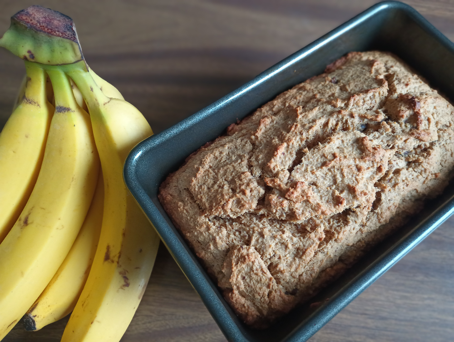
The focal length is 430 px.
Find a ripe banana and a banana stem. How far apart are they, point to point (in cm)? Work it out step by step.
Ripe banana: pixel (70, 271), depth ≈ 31.2 cm
Banana stem: pixel (88, 89), depth ≈ 28.1 cm
Difference in the image plane ≈ 12.8 cm
Depth difference = 31.2 − 28.1 = 3.1 cm
Straight-line distance = √(difference in the image plane² + depth difference²) = √(12.8² + 3.1²) = 13.2 cm
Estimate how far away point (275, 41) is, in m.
0.404
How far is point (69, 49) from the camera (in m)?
0.263
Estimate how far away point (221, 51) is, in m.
0.399
